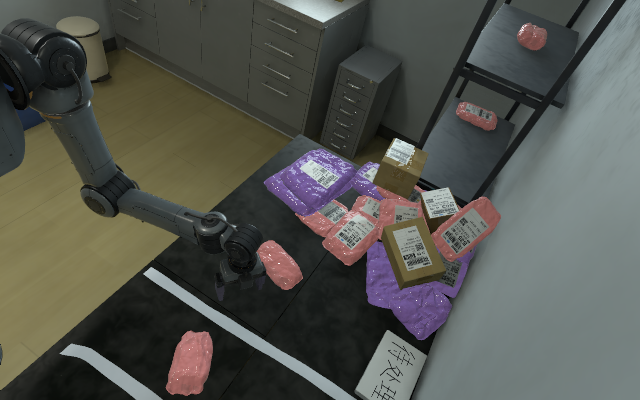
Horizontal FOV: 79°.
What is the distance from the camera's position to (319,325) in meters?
1.086

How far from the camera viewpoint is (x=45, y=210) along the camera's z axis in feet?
6.582

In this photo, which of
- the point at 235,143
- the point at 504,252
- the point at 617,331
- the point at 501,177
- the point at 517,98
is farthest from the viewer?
the point at 235,143

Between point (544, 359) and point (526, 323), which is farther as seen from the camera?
point (526, 323)

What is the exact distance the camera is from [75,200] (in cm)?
208.2

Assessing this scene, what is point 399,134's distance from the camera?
291.4 cm

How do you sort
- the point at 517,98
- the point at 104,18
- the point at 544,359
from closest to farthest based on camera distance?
1. the point at 544,359
2. the point at 517,98
3. the point at 104,18

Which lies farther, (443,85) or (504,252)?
(443,85)

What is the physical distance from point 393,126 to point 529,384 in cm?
256.0

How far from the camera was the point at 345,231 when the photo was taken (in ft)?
4.135

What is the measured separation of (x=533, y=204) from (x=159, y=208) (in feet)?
2.863

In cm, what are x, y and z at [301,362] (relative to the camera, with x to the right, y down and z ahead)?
(-4.8, 42.3, 100.8)

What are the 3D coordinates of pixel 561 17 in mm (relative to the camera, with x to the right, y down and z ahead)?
(1263, -955, 2025)

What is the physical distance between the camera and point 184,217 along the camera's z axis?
87.1cm

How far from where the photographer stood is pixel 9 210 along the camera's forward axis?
196.6 cm

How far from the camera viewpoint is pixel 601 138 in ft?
2.384

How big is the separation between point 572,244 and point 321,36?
1.858 m

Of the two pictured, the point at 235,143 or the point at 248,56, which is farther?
the point at 235,143

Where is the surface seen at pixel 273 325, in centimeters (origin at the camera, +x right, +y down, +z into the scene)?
(-12.8, 34.4, 106.2)

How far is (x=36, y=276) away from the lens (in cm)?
176.8

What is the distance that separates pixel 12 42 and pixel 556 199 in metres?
1.015

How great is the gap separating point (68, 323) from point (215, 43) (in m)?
1.839

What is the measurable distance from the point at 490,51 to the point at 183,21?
208.5 centimetres
